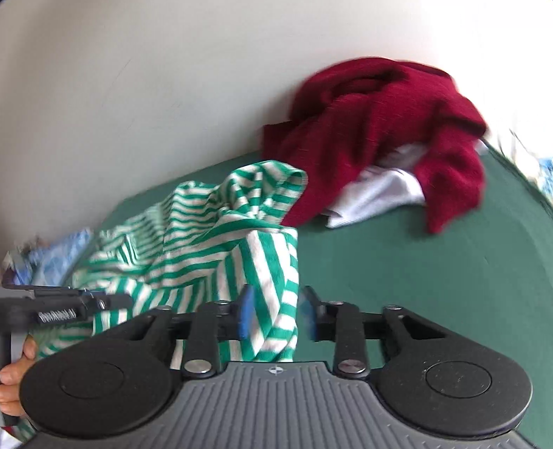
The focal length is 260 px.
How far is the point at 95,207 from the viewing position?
620 millimetres

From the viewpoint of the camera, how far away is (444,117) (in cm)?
24.1

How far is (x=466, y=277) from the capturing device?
0.168m

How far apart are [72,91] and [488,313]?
757mm

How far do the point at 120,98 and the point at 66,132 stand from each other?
0.632 ft

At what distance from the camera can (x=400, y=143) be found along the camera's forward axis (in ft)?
0.901

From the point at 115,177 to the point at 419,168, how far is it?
639mm

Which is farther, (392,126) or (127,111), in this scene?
(127,111)

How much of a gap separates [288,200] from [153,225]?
20.0 cm

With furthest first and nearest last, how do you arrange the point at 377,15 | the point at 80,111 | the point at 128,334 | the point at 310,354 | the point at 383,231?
the point at 80,111 → the point at 377,15 → the point at 383,231 → the point at 310,354 → the point at 128,334

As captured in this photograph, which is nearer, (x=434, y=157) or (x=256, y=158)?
(x=434, y=157)

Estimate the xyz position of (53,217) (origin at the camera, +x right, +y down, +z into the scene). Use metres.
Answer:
(-0.731, -0.028, 0.637)

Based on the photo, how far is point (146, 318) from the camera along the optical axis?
78mm

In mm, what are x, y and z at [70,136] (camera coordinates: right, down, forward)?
(-508, -222, 478)

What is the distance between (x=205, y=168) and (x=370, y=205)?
1.152 ft

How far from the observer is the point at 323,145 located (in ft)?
1.009

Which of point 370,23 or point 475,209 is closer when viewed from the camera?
point 475,209

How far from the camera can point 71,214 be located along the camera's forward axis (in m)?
0.636

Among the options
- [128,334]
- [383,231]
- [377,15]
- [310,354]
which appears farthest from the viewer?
[377,15]

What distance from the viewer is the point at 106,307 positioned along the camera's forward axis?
184 millimetres

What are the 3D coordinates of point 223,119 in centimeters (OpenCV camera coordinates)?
(-10.1, -20.4, 47.2)

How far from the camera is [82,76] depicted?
382mm

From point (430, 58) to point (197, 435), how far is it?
0.531 metres
